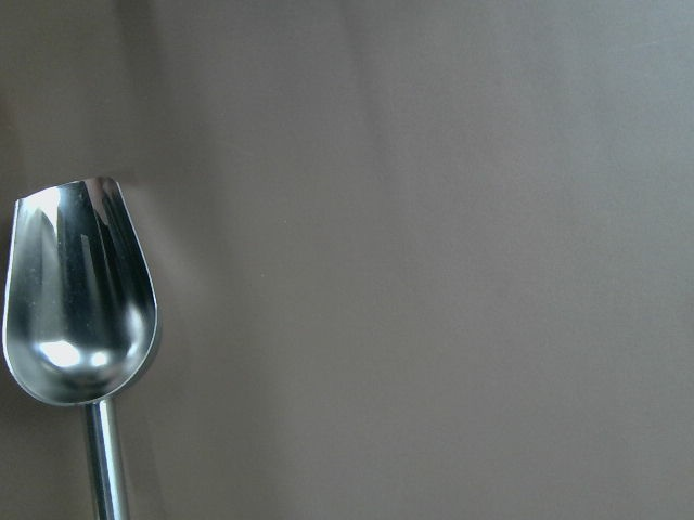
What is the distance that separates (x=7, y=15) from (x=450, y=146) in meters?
0.323

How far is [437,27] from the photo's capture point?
0.348m

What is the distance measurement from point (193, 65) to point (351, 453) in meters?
0.291

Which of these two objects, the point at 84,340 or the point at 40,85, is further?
the point at 40,85

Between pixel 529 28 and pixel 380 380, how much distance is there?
0.874 feet

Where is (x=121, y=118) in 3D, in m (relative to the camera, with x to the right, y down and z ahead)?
(-0.157, -0.097, 0.348)

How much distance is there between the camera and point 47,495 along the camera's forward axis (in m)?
0.347

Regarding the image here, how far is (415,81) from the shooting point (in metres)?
0.348

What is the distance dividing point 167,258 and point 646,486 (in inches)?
14.57

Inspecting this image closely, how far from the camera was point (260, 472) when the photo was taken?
348 millimetres

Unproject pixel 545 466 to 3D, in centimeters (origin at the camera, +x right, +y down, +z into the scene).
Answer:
(13.7, 14.5, 34.8)

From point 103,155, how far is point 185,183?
0.060 meters

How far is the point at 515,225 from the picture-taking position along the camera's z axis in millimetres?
349

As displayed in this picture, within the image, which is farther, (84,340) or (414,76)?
(414,76)

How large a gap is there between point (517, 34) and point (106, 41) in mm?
286

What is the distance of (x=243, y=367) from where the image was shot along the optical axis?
13.70 inches

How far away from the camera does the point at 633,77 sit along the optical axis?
348 millimetres

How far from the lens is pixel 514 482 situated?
13.71 inches

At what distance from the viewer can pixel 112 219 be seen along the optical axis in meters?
0.335

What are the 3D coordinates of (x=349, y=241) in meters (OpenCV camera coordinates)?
(0.001, -0.012, 0.348)
